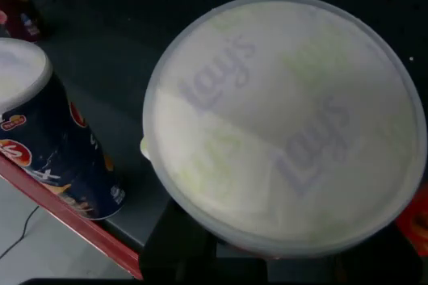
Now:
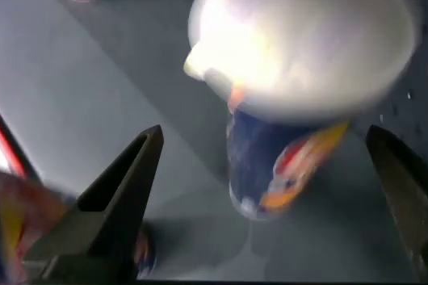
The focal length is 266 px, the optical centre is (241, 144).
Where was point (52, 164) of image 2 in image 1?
hidden
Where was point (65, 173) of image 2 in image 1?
hidden
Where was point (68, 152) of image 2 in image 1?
hidden
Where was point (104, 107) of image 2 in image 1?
hidden
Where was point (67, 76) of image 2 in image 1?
hidden
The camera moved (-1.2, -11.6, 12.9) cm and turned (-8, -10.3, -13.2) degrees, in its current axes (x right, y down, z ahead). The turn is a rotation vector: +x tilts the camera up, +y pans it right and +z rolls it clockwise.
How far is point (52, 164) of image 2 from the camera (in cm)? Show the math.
Same point in image 1: hidden, so can't triangulate
Depth: about 26.8 cm
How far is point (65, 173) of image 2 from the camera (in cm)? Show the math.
Same point in image 1: hidden, so can't triangulate
Depth: about 26.3 cm
